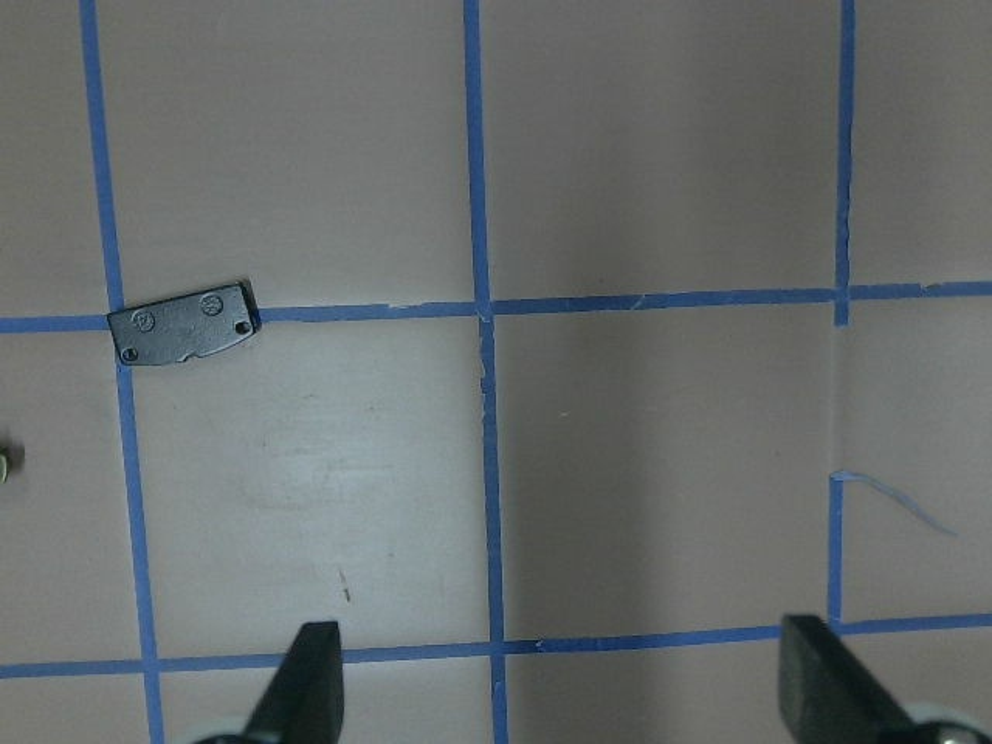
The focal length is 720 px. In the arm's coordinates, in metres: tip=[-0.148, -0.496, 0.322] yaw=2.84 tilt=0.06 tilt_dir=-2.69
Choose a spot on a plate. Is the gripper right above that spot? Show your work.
Plate: at (183, 326)
Where the gripper would land: (500, 425)
Gap right in the image: about -0.204 m
Gap up in the image: about 0.073 m
Image right, in the arm's axes = (cos(yaw), sin(yaw)) = (cos(2.84), sin(2.84)) = (-0.955, 0.297)
Image up, in the arm's axes = (-sin(yaw), cos(yaw)) = (-0.297, -0.955)
Move = gap right * image right + gap up * image up = -0.204 * (-0.955, 0.297) + 0.073 * (-0.297, -0.955) = (0.173, -0.130) m
Target = tip + move = (-0.148, -0.496) + (0.173, -0.130) = (0.025, -0.626) m
Length of the move = sqrt(0.173^2 + (-0.130)^2) = 0.216 m
Lined up (within 0.02 m)? 0.216 >= 0.02, so no
